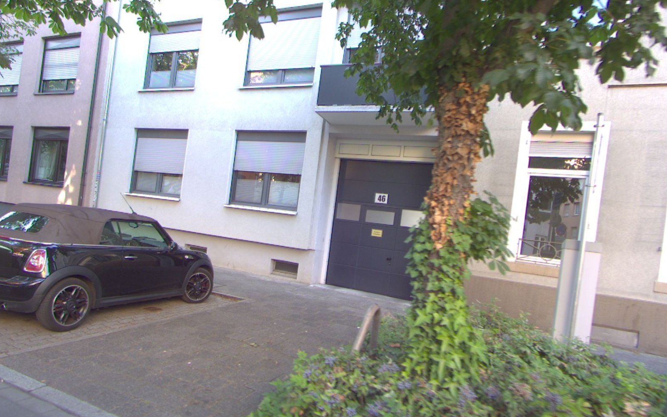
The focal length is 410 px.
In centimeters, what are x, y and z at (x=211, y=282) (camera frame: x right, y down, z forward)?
(-214, 124, 711)

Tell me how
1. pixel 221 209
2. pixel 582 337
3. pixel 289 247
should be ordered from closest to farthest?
pixel 582 337 → pixel 289 247 → pixel 221 209

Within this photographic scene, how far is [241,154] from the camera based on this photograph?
35.6 ft

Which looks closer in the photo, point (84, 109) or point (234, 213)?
point (234, 213)

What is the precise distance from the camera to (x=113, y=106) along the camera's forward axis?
1281 centimetres

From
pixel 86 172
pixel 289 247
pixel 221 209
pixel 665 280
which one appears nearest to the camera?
pixel 665 280

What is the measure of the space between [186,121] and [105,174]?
133 inches

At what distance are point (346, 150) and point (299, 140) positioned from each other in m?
1.18

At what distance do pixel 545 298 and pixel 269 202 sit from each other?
6461 mm

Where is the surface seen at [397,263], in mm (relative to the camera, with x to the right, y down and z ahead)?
(1481, 1217, 9565)

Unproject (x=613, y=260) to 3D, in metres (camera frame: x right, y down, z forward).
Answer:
(4.91, 0.88, 7.39)

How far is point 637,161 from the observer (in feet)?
24.4

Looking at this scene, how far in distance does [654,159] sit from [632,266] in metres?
1.80

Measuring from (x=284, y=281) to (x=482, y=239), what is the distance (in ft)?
24.2

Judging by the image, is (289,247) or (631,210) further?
(289,247)

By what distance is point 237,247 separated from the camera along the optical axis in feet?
34.9

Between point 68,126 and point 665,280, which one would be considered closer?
point 665,280

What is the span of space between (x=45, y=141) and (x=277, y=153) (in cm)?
955

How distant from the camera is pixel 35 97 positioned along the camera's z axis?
1445 centimetres

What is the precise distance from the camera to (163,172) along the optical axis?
11.9 metres

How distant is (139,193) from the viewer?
12.2 m

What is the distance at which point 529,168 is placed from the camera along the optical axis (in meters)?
8.26

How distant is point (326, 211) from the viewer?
398 inches
